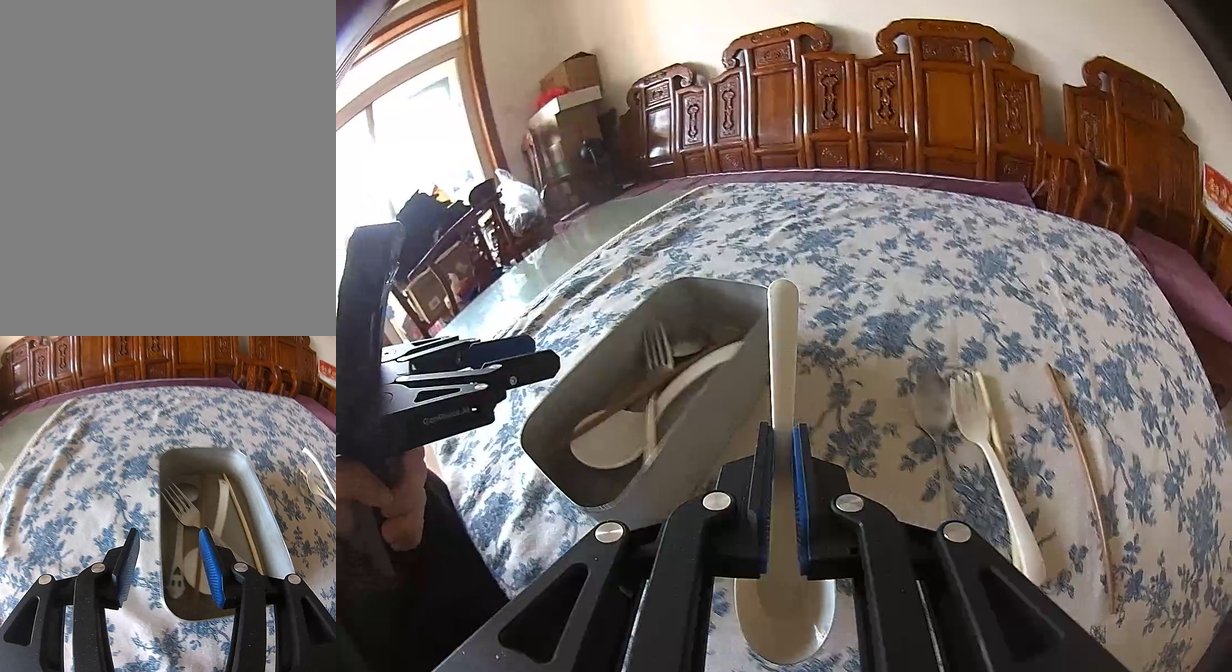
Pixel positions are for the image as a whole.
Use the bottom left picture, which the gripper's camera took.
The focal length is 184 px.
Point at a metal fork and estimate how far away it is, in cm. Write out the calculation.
Position in the image: (184, 506)
Endpoints: (174, 514), (190, 500)
Size in the image = √((190 − 174)² + (514 − 500)²) = 21 px
Real size ≈ 2.8 cm
Depth = focal length × real size / size in the image = 184 × 2.8 / 21 = 24.5 cm
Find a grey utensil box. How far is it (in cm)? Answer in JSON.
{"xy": [271, 522], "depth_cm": 17.4}
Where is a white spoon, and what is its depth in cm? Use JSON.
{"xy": [222, 505], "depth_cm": 22.2}
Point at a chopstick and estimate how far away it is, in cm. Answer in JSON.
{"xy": [243, 519], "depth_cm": 22.8}
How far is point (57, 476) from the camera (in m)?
0.298
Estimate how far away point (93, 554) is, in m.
0.202
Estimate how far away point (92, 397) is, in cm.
58.7
